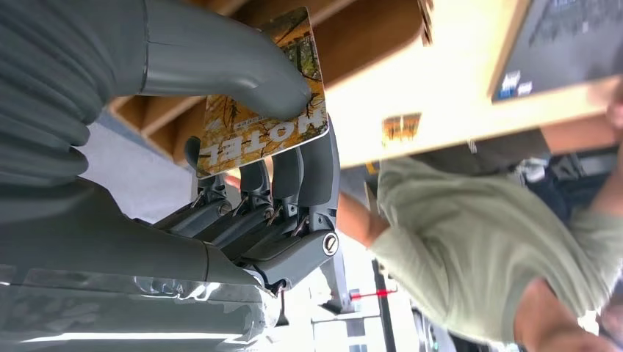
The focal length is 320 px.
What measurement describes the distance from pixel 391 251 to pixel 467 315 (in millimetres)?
221

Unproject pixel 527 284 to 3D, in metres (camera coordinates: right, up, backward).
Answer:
(0.476, -0.230, -0.685)

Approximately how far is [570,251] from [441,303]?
31.8 cm

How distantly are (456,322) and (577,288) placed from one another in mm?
270

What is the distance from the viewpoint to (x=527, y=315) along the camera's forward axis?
0.661 m

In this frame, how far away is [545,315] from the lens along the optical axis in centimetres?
64.7

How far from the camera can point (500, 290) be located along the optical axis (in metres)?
0.690

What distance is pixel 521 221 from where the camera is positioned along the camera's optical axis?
728 millimetres

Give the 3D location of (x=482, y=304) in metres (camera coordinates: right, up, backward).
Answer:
(0.379, -0.275, -0.692)

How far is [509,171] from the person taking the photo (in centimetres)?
78.0

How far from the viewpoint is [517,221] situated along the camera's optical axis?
0.731m

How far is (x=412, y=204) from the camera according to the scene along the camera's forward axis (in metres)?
0.836

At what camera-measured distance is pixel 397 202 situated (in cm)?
86.0

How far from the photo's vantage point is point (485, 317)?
0.688 meters

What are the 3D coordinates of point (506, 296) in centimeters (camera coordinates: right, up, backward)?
(42.9, -25.6, -68.6)
